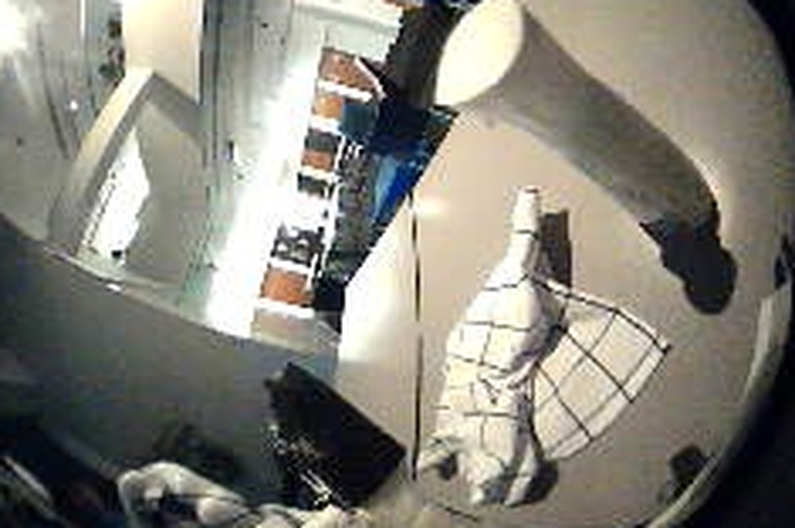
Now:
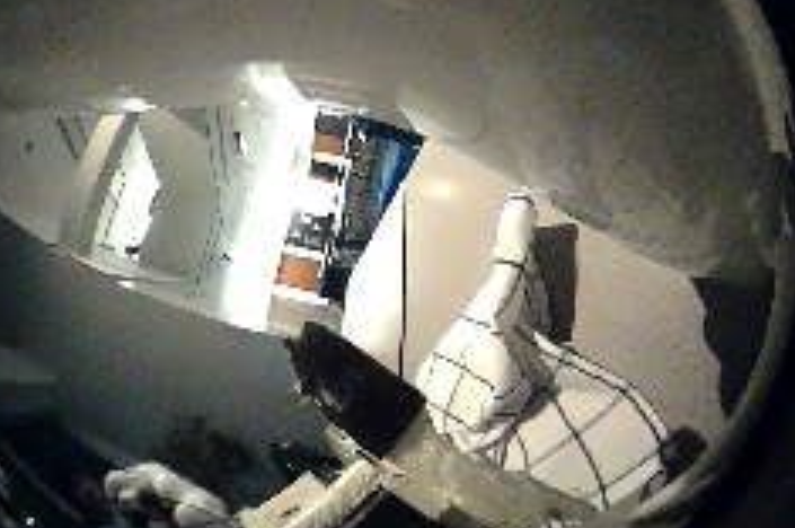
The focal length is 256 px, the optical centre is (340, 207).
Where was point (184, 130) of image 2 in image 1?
[179, 135]
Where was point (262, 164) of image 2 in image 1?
[251, 175]
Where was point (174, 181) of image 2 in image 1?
[163, 187]
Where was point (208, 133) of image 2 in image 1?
[202, 140]
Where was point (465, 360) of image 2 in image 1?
[492, 317]
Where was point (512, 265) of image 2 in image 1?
[529, 234]
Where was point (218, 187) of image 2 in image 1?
[207, 196]
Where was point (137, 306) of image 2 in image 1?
[124, 309]
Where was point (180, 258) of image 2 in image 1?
[166, 265]
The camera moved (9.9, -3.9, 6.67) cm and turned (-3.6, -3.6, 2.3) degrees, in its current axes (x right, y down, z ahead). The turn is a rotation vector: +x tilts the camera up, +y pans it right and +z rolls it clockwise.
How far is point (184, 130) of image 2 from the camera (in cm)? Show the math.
Match in image 1: (179, 135)
Lens distortion: too large to triangulate
Depth ≈ 367.2 cm
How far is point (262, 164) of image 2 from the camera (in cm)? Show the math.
Match in image 1: (251, 175)
Lens distortion: small
Without the rotation = (251, 175) rotated by (3.6, 3.6, -2.3) degrees = (266, 163)
Parallax in x = 266 − 262 = 4 px, too small to triangulate
Depth ≈ 599.2 cm
